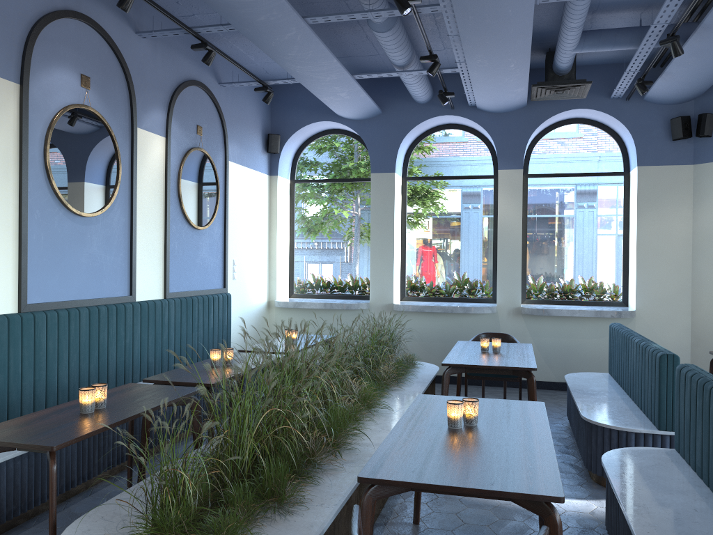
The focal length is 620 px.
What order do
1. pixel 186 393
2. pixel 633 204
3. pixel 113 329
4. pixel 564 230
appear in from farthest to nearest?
pixel 564 230 → pixel 633 204 → pixel 113 329 → pixel 186 393

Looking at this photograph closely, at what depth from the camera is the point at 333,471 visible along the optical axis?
307 centimetres

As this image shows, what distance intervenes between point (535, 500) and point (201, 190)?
5261 millimetres

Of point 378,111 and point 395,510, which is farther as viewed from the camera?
point 378,111

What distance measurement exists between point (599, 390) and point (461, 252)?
3304 mm

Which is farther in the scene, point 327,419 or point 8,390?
point 8,390

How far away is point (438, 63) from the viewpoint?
5744mm

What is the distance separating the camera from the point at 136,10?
539 centimetres

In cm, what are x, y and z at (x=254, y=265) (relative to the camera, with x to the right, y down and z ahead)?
(-131, -3, 791)

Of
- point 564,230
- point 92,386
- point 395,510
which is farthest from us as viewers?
point 564,230

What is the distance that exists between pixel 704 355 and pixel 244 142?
232 inches

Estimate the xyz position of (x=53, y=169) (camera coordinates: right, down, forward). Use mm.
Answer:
(-2175, -702, 4429)

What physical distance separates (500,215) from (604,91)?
6.15ft

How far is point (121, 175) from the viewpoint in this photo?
17.1 feet

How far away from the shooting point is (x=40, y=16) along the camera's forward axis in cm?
431

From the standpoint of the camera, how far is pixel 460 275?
27.0 ft

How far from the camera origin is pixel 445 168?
8.29 meters

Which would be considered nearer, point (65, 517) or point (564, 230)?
point (65, 517)

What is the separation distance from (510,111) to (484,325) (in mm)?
2651

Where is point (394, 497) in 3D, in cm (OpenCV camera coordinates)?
(25, 148, 399)

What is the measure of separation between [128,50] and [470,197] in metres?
4.63

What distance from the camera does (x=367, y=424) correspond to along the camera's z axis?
3698 mm

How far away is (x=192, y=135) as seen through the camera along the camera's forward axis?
6.35 m
